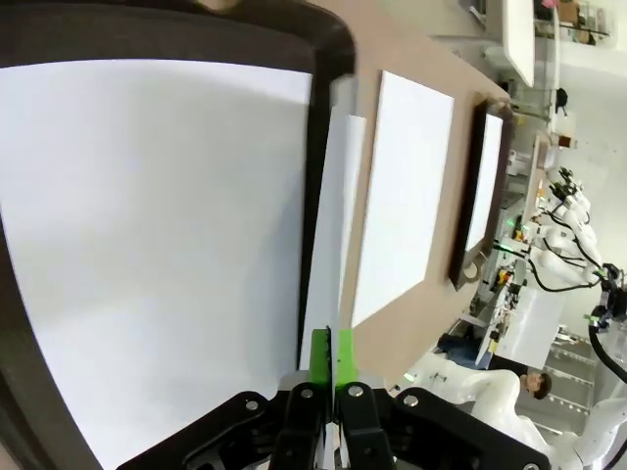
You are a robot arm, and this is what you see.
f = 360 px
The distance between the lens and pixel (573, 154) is 384.3 centimeters.
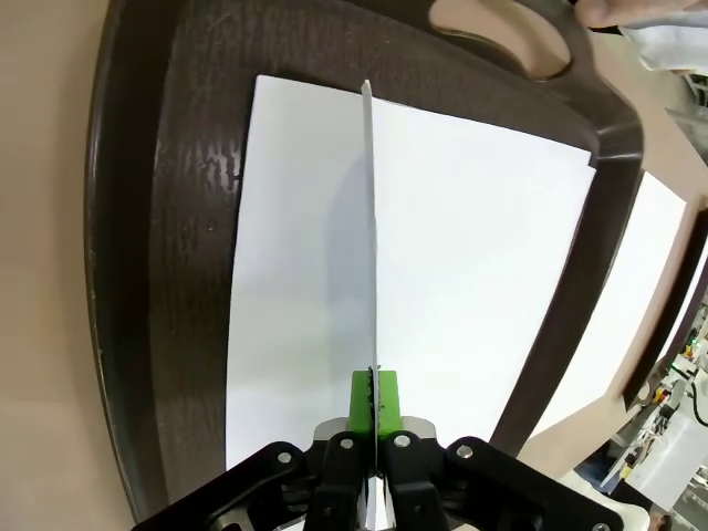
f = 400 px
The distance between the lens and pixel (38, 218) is 9.9 centimeters.
